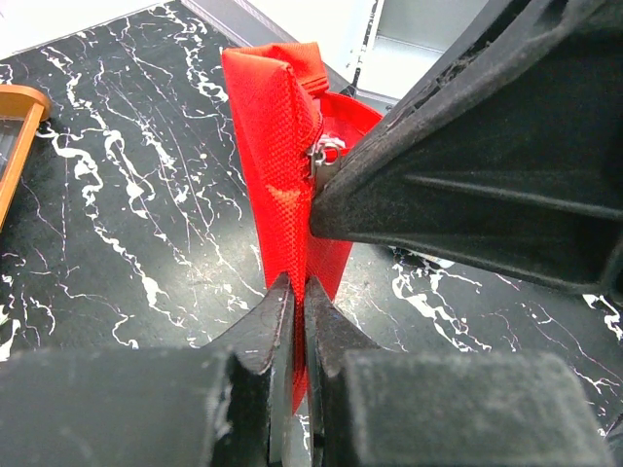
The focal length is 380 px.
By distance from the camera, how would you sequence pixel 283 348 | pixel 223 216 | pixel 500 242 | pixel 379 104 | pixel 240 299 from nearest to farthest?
pixel 283 348, pixel 500 242, pixel 379 104, pixel 240 299, pixel 223 216

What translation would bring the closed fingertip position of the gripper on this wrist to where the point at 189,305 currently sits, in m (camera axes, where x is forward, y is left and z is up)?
(0.189, 0.100, -0.043)

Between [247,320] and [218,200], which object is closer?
[247,320]

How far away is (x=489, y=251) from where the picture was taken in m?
0.10

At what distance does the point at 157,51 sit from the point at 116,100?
9.4 cm

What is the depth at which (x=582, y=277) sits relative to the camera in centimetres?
9.2

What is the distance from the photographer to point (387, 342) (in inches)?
13.43

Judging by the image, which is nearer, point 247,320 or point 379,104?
point 247,320

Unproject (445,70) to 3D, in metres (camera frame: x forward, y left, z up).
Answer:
(0.096, -0.036, 0.042)

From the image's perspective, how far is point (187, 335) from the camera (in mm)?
326

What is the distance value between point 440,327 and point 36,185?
416mm

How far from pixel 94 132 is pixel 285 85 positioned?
15.33 inches

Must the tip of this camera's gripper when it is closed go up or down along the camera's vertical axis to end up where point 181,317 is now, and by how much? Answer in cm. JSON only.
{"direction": "down", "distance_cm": 5.2}

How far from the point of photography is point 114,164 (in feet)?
1.30

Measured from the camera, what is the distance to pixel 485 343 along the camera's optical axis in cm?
34.9

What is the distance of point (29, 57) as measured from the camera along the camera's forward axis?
17.76 inches

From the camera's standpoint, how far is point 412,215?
0.11m

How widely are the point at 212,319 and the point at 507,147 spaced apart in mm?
293

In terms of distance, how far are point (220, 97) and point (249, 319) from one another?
0.41 meters

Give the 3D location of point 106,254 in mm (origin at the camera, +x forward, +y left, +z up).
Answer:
(352, 183, -17)

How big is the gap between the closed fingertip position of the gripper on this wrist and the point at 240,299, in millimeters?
208

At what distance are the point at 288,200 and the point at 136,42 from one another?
482 millimetres

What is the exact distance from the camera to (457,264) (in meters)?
0.38

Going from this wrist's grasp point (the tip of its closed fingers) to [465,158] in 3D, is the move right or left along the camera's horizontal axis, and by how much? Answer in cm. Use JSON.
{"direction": "right", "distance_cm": 4.1}

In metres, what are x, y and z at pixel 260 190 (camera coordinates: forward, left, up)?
(0.129, 0.015, 0.016)

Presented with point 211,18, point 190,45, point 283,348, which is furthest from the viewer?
point 190,45
